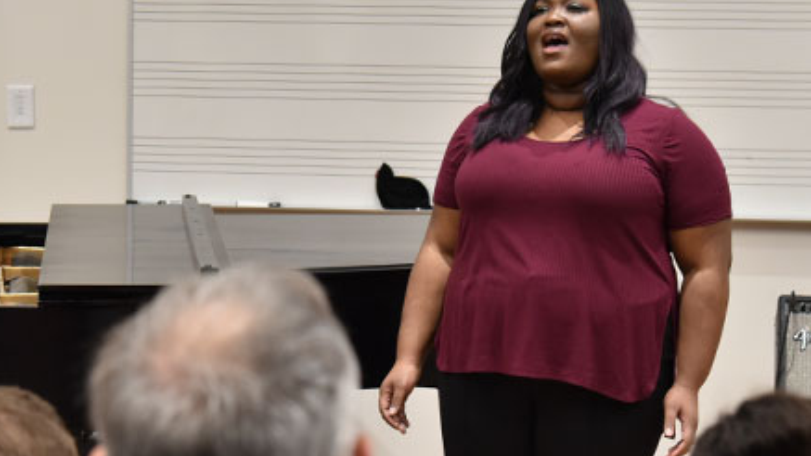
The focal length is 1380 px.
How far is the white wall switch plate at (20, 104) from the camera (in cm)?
459.4
